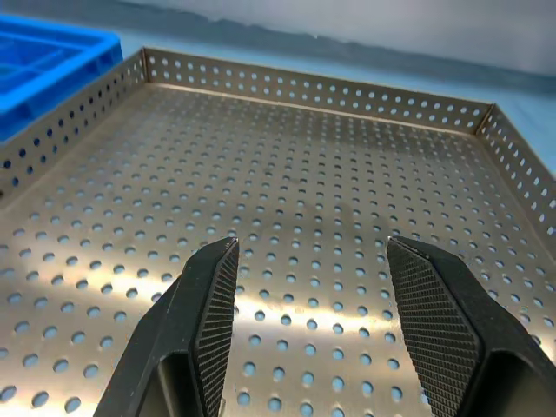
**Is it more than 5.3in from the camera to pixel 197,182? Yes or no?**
yes

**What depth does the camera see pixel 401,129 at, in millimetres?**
436mm

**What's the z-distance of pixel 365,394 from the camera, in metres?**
0.18m

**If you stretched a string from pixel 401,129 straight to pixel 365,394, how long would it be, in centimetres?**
34cm

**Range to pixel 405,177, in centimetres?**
35cm

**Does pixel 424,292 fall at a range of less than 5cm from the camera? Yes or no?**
no

